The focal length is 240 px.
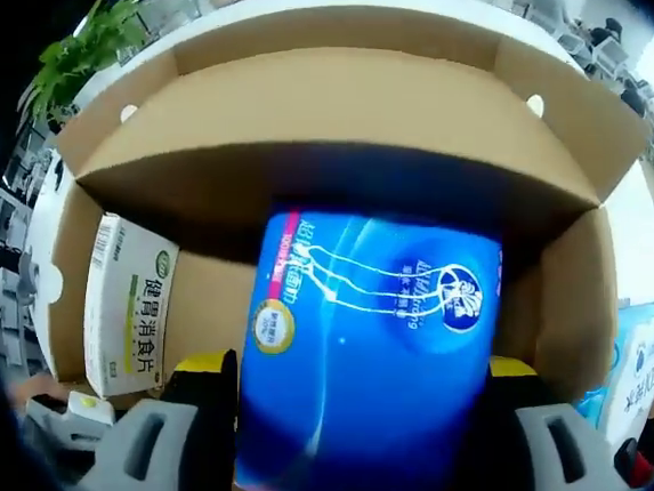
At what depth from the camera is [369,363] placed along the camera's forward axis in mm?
68

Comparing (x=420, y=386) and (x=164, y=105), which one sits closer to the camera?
(x=420, y=386)

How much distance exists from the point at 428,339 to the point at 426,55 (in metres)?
0.186

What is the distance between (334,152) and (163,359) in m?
0.195

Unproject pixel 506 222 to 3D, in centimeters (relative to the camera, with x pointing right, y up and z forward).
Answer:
(6.8, 0.9, 7.3)

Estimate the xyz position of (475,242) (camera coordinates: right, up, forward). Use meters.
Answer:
(0.054, 0.001, 0.076)

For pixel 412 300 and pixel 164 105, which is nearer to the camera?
pixel 412 300

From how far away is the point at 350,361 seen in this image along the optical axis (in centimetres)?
6.9

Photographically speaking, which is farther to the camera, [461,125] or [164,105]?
[164,105]

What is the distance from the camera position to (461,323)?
0.218 feet

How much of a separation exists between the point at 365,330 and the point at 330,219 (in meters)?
0.040

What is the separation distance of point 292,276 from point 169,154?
2.67 inches

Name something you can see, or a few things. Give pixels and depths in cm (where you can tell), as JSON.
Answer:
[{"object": "open shoe box", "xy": [340, 97], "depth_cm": 7.5}, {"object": "blue soft pack", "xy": [369, 360], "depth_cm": 6.8}, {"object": "small white medicine box", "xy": [129, 303]}]

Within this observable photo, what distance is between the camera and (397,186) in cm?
7.2

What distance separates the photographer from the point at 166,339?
14.9 centimetres

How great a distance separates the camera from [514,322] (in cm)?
9.0

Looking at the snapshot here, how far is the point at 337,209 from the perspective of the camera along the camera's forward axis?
8.6 centimetres

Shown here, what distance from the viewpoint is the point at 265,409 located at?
0.224 feet
